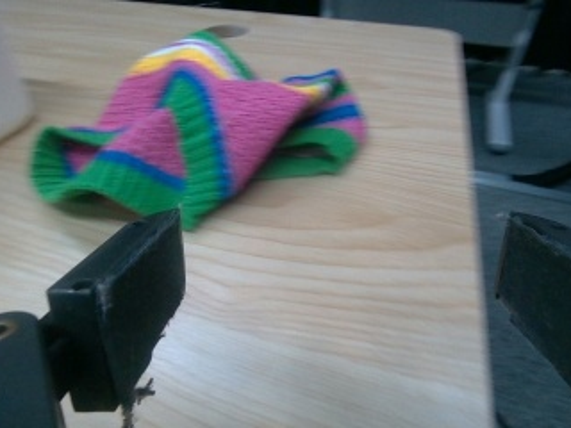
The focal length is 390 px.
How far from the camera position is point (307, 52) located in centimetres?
37.9

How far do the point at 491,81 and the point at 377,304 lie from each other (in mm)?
1939

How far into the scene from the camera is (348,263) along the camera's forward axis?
0.175 metres

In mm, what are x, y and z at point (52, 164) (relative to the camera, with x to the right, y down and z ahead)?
(-124, -26, 211)

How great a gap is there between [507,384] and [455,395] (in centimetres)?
75.0

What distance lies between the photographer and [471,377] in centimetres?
13.5

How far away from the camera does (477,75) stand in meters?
1.790

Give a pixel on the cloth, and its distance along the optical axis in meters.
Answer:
(198,125), 0.191 meters

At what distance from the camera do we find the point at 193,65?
0.705ft

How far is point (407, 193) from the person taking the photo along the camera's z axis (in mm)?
213

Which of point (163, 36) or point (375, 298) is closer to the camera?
point (375, 298)

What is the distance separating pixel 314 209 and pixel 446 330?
86 millimetres

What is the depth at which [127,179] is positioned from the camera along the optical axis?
17.9 centimetres

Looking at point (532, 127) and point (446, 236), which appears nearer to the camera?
point (446, 236)

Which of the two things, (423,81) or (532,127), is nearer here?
(423,81)

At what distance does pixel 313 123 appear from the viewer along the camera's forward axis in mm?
236

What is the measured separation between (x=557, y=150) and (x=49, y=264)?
5.088 ft

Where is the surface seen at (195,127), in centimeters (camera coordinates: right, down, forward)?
(-4.4, -4.2, 19.2)
